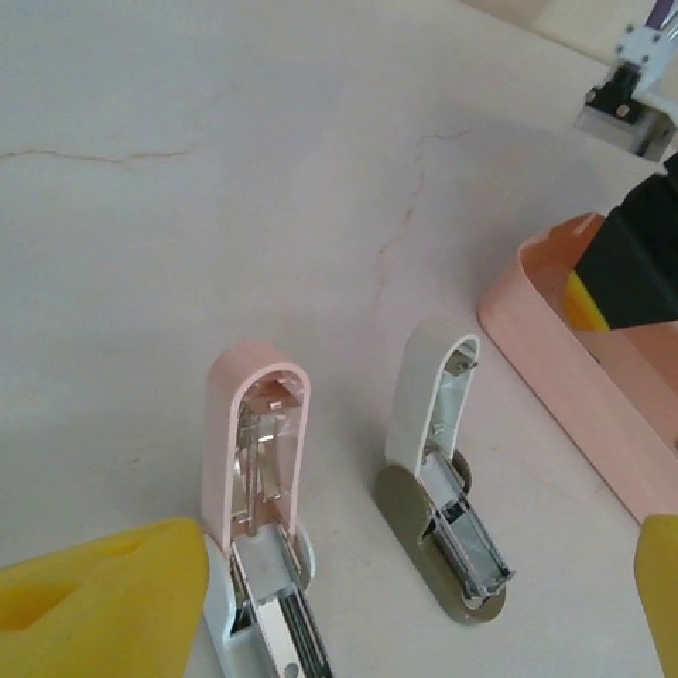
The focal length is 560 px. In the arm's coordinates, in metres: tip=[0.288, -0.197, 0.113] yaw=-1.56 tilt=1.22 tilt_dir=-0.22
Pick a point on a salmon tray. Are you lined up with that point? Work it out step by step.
Salmon tray: pixel (593, 425)
Spot straight below the gripper: (260, 638)
Offset right in the image ≈ 0.146 m
Offset up in the image ≈ 0.108 m
Image right, in the arm's axes = (cos(yaw), sin(yaw)) = (cos(-1.56), sin(-1.56)) = (0.011, -1.000)
Image up, in the arm's axes = (-sin(yaw), cos(yaw)) = (1.000, 0.011)
Move = offset right × image right + offset up × image up = 0.146 × (0.011, -1.000) + 0.108 × (1.000, 0.011) = (0.110, -0.145) m
Goal = tip + move = (0.288, -0.197) + (0.110, -0.145) = (0.398, -0.342) m
Distance to move = √(0.110² + (-0.145)²) = 0.182 m
Lined up (within 0.02 m)? 0.182 ≥ 0.02, so no
